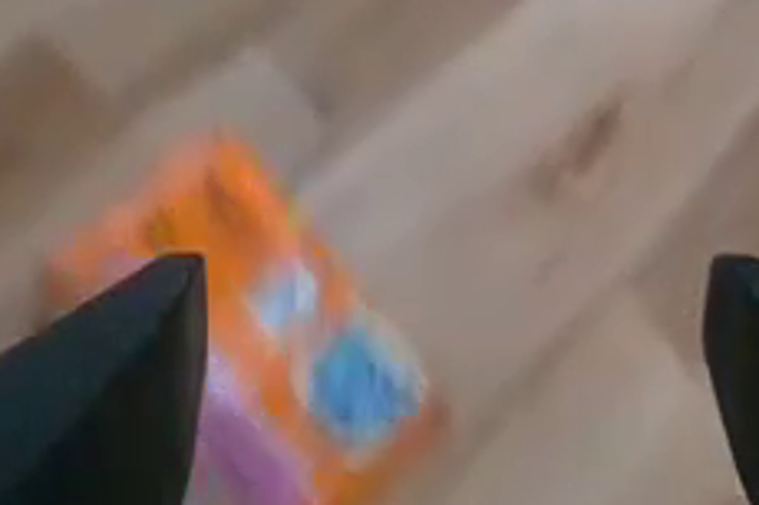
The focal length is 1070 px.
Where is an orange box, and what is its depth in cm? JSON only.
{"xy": [325, 410], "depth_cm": 19.4}
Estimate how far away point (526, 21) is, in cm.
37.8
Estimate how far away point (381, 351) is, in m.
0.20
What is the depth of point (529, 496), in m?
0.33
